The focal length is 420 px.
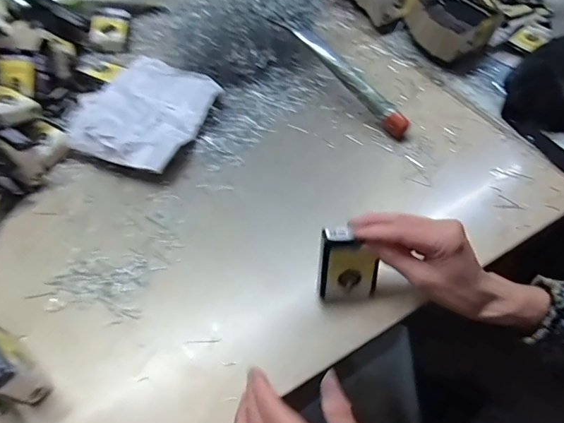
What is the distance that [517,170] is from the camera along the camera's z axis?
1.654 ft

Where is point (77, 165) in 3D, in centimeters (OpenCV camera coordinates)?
(-25.7, -5.7, 55.3)

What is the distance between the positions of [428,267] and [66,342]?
341 millimetres

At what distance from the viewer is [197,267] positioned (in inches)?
17.63

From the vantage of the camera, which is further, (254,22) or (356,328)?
(254,22)

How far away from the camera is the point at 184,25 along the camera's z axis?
0.593 meters

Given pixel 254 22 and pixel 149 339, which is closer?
pixel 149 339

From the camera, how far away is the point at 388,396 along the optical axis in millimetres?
408

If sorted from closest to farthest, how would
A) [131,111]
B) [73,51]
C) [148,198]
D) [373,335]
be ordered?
[373,335] → [148,198] → [131,111] → [73,51]

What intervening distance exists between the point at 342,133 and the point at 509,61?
1.084ft

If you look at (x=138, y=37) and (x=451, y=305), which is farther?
(x=138, y=37)

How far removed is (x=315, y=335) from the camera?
39.8 cm

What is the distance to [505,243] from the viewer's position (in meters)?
0.460

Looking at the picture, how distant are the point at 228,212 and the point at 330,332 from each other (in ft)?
0.603

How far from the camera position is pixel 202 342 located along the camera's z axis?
0.395 meters

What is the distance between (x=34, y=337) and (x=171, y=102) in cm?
32.3

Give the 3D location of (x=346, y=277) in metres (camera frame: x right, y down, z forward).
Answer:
(0.062, 0.062, 0.390)

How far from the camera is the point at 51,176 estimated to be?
21.23 inches

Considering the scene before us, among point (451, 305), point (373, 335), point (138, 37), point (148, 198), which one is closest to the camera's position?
point (451, 305)

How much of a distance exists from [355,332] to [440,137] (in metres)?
0.302

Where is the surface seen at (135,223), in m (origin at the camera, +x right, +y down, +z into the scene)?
(-0.164, 0.014, 0.487)

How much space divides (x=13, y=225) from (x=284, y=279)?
0.312 m

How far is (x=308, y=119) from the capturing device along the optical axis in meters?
0.583
